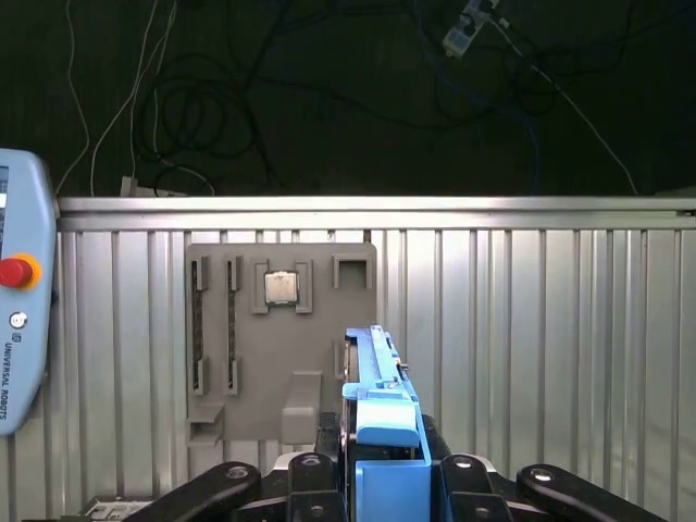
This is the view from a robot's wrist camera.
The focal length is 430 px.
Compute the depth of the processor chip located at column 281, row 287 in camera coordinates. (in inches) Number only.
18.0

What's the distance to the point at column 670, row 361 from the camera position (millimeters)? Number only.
499

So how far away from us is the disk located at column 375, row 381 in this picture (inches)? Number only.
6.1

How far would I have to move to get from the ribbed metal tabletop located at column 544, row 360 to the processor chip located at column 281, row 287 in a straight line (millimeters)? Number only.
311

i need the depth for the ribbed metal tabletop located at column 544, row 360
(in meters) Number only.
0.492

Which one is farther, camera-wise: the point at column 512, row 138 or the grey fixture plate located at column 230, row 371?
point at column 512, row 138

